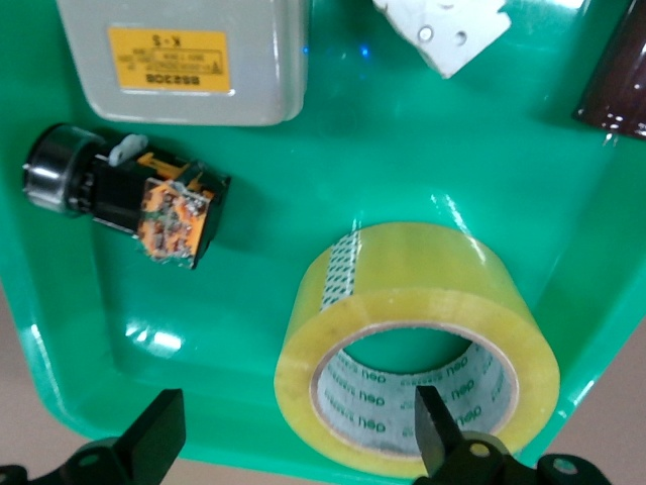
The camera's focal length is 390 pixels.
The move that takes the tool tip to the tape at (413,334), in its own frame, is 2 inches right, 1 inch up and 2 inches forward.
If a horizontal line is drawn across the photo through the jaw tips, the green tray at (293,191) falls above it.
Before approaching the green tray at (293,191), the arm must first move 0 inches left and 3 inches up.
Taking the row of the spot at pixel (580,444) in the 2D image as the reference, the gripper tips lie above it.
